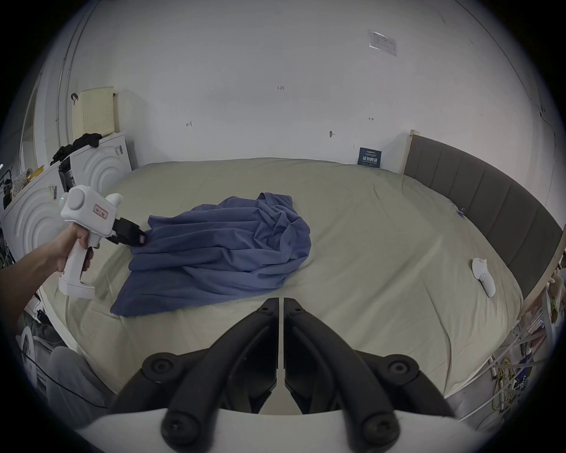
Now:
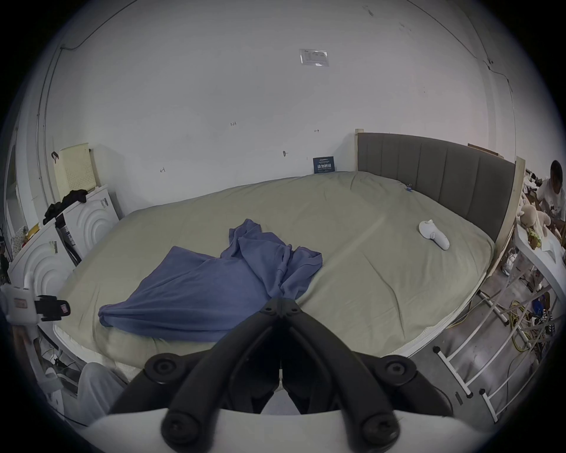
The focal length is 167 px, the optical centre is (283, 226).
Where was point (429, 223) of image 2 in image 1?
[483, 262]
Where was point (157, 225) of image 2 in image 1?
[170, 183]
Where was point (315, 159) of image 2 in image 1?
[362, 149]
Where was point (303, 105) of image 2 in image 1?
[362, 88]
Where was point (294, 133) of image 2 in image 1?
[346, 115]
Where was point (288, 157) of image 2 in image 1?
[333, 140]
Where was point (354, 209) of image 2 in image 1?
[411, 220]
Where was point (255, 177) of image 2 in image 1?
[292, 153]
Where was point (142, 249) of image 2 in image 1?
[144, 210]
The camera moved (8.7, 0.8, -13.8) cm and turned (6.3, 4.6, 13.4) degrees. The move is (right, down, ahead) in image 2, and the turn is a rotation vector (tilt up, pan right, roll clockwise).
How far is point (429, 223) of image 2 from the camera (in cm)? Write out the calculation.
In image 1: (483, 262)
Lens distortion: too large to triangulate
Depth ~ 41.9 cm
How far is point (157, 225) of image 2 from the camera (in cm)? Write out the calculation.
In image 1: (170, 183)
Lens distortion: too large to triangulate
Depth ~ 73.6 cm
